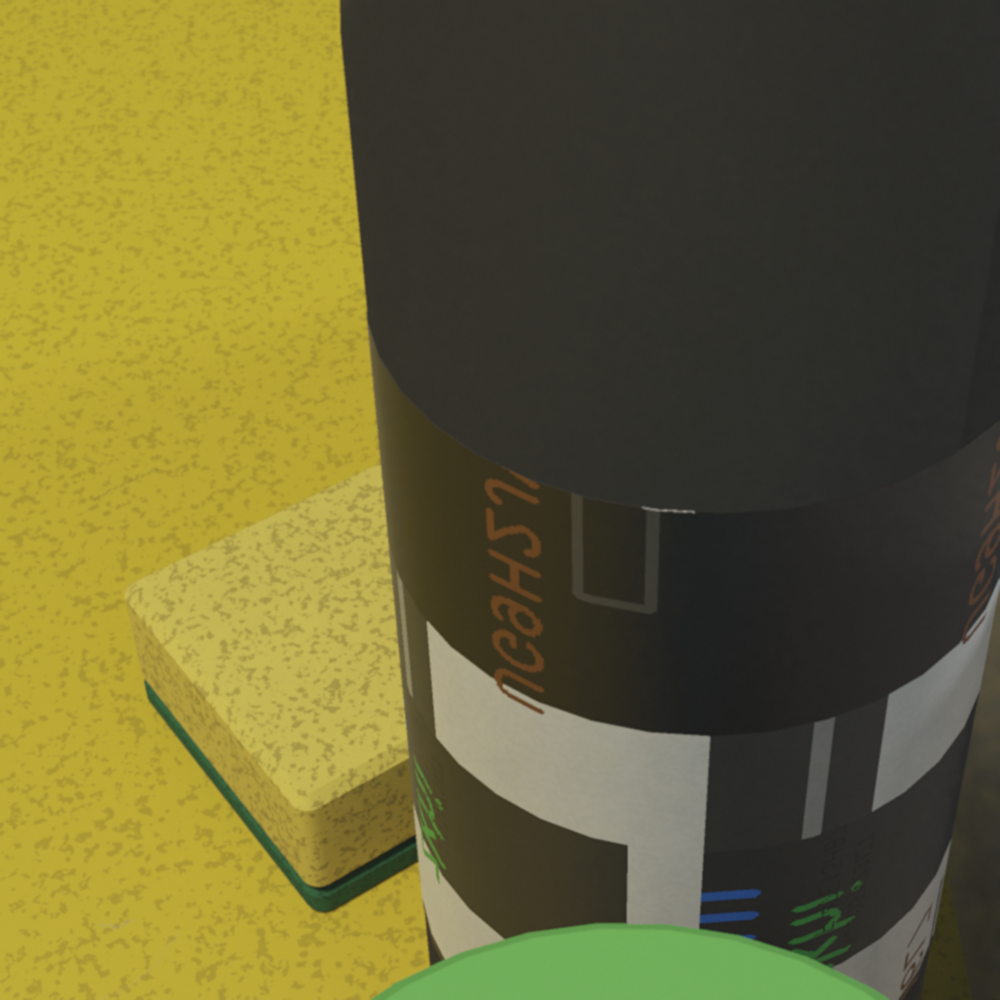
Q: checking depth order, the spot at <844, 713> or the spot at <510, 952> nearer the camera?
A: Should be the spot at <510, 952>.
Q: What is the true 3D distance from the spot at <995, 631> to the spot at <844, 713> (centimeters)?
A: roughly 9.0 cm
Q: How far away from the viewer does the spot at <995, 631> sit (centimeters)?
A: The camera is 31.4 cm from the spot at <995, 631>.
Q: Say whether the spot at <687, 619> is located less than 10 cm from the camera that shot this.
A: No
